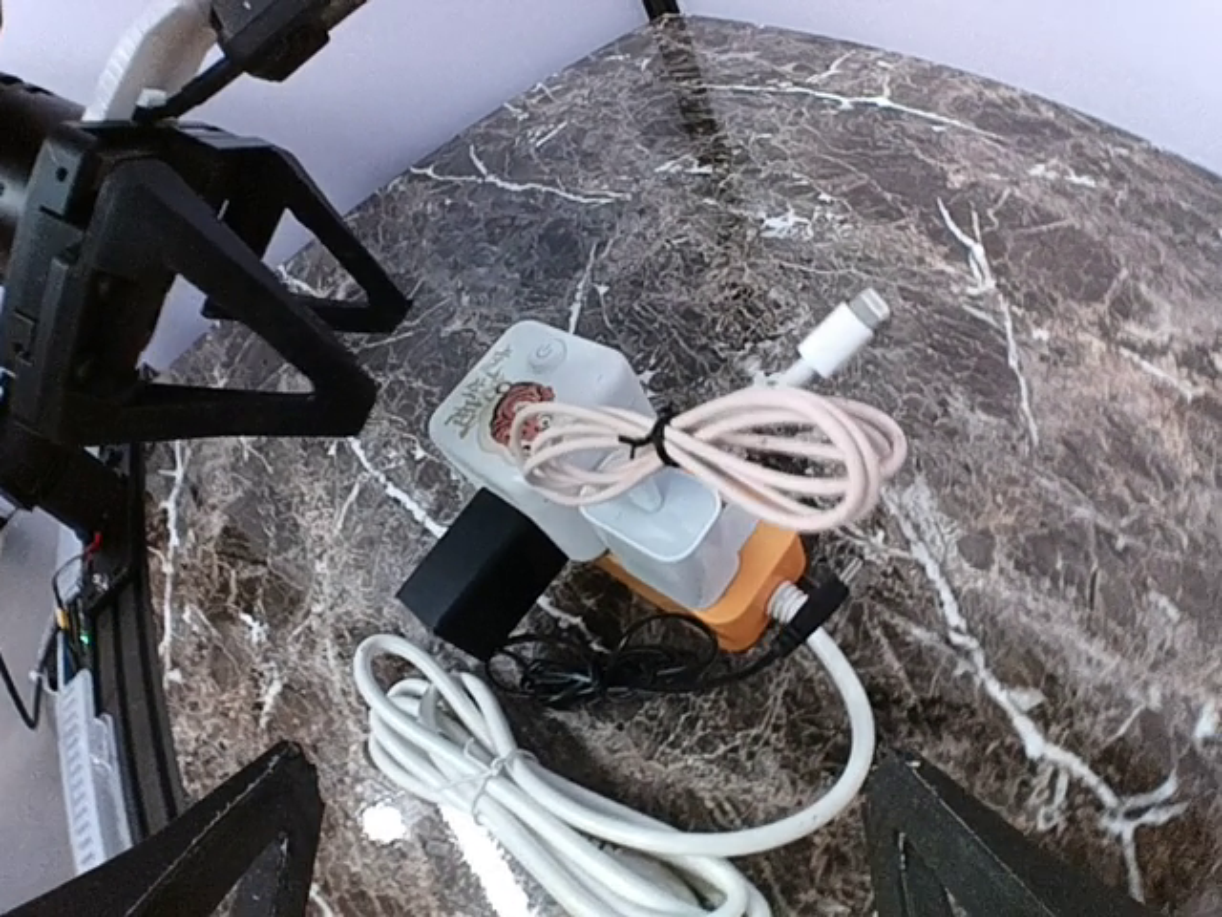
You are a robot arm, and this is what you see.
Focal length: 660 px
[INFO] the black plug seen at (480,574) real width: 5cm
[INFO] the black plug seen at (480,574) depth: 20cm
